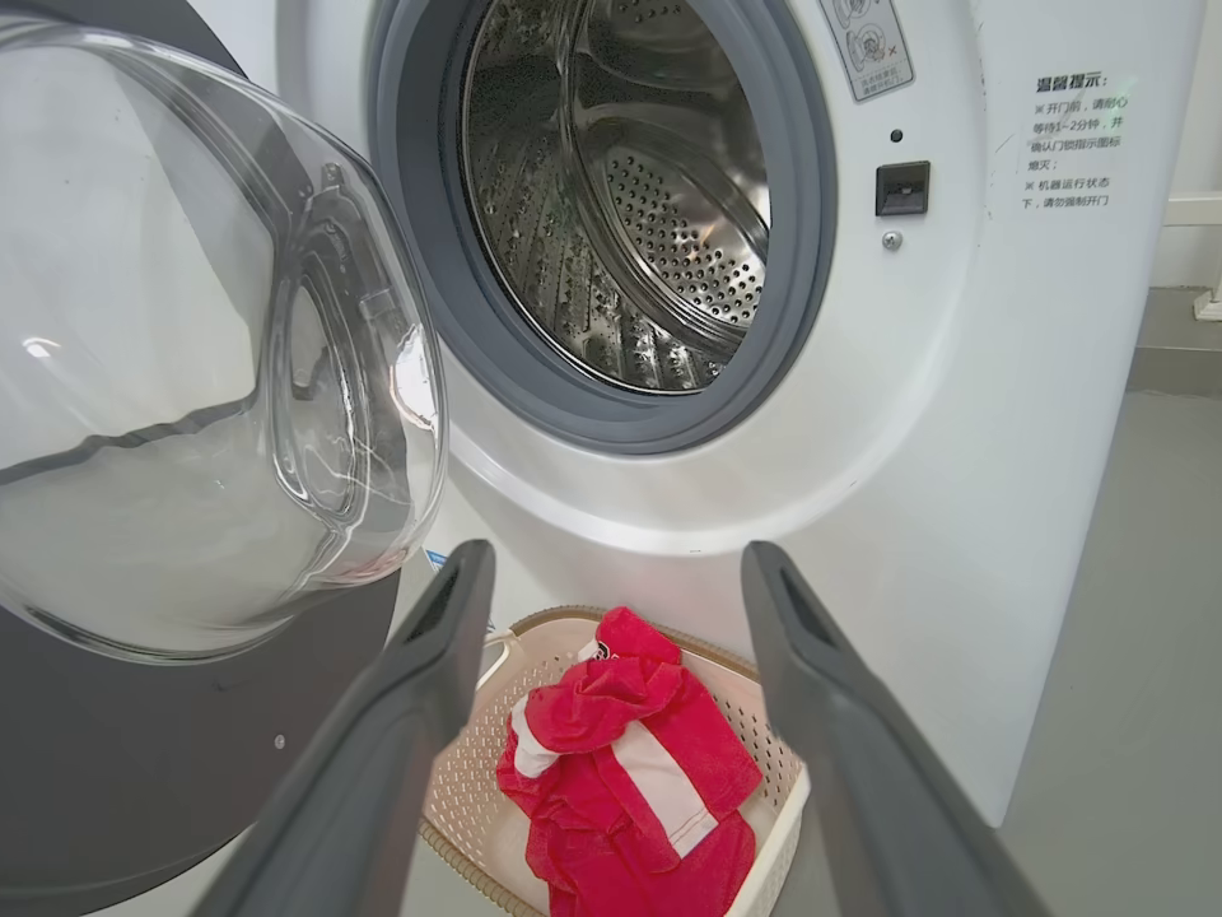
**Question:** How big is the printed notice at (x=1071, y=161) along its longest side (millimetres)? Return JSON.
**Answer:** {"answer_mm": 49}

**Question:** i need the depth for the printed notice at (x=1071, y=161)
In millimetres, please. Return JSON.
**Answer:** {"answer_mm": 235}

